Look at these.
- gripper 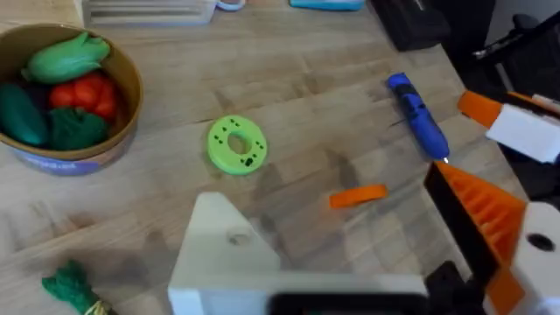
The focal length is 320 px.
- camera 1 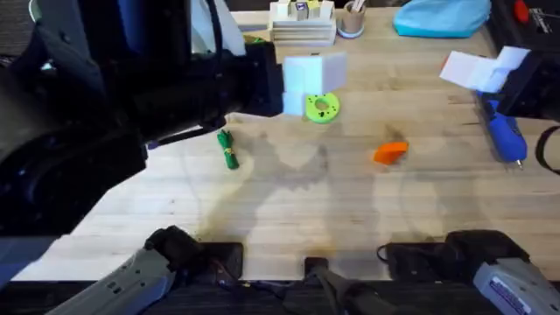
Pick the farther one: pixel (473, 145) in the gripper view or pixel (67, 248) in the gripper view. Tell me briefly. That's pixel (473, 145) in the gripper view.
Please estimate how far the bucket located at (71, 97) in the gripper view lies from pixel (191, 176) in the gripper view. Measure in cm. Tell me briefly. Roughly 16.5 centimeters.
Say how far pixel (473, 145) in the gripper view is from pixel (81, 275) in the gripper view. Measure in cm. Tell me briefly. It comes to 83.4 centimeters.
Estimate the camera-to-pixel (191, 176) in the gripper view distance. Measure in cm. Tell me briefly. It's roughly 43.1 centimeters from the lens.
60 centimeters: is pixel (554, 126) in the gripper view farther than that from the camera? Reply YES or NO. NO
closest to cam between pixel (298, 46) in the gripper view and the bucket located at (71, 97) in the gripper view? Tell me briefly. the bucket located at (71, 97) in the gripper view
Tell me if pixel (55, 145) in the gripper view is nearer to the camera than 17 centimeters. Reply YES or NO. NO
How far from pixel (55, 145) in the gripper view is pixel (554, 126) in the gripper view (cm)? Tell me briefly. Approximately 45.2 centimeters.
